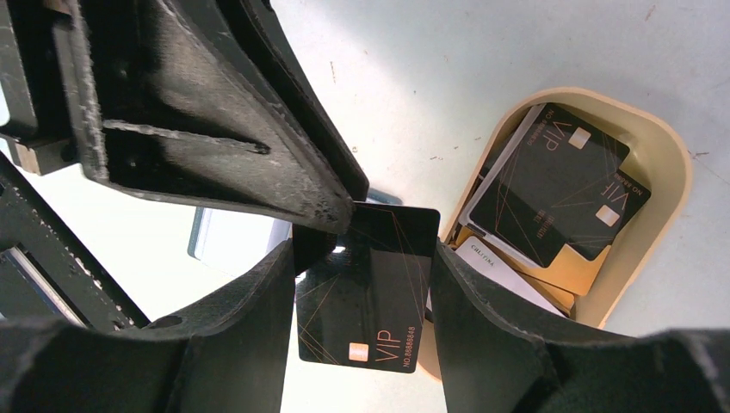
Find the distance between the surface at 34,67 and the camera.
104 mm, roughly.
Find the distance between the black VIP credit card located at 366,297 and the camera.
148 mm, roughly.
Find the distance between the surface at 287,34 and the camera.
269 mm, roughly.
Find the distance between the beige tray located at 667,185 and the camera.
197 mm, roughly.
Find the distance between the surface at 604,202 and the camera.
212 mm, roughly.
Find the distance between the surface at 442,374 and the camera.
121 mm, roughly.
